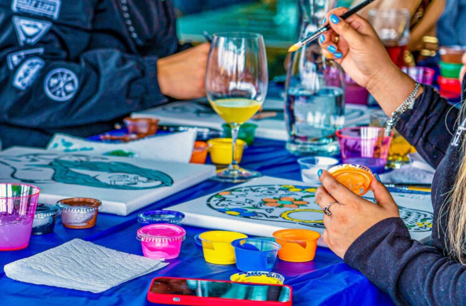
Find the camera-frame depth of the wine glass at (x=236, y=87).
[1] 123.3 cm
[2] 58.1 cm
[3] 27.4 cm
[1]
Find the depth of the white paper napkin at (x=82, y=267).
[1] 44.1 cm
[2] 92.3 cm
[2]
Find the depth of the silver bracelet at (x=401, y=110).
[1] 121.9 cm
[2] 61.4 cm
[1]
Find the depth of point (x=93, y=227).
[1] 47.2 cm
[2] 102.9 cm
[2]
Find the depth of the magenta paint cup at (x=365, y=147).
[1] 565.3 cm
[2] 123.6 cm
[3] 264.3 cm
[2]
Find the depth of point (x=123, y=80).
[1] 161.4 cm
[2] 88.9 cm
[1]
